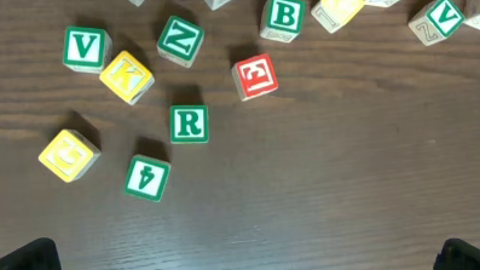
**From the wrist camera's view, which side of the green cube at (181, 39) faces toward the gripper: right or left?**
right

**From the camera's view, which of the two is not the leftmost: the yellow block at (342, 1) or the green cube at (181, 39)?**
the yellow block

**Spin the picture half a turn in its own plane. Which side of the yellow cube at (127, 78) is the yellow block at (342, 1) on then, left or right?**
left

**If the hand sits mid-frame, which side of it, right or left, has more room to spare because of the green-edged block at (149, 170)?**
right

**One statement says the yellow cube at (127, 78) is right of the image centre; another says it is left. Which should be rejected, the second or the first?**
the first

